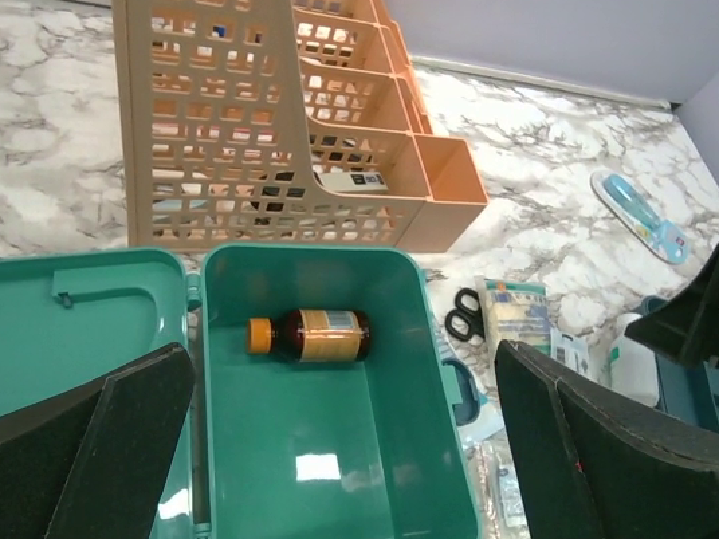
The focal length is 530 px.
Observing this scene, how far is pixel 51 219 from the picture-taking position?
44.9 centimetres

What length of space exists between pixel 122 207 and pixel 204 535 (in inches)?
12.63

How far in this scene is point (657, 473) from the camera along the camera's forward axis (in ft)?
0.221

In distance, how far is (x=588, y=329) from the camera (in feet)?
1.921

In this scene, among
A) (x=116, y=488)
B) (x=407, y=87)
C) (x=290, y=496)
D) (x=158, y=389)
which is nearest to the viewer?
(x=116, y=488)

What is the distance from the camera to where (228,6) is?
10.97 inches

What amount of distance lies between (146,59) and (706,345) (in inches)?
17.15

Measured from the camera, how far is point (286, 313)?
0.441 metres

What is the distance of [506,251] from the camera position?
1.980ft

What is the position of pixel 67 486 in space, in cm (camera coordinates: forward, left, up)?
(8.6, 4.8, -3.6)

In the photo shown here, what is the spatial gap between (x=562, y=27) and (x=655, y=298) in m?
0.412

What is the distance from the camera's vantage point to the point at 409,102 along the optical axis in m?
0.584

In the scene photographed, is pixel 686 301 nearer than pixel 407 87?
Yes

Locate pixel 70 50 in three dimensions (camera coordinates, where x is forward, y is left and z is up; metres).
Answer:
(0.548, 0.297, 0.225)

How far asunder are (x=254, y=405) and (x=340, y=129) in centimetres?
25.9

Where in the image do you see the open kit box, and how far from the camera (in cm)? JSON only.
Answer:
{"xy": [338, 508], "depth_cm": 40.1}

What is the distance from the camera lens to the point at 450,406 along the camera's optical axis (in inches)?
13.39

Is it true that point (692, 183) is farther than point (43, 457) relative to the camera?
Yes
